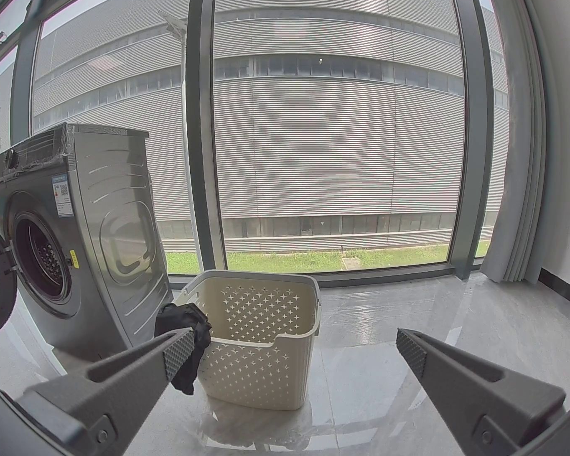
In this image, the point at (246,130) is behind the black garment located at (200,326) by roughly fifty centimetres.
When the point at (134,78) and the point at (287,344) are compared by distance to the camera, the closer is the point at (287,344).
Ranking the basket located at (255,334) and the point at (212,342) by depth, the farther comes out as the basket located at (255,334).
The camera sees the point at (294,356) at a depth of forty-four centimetres.
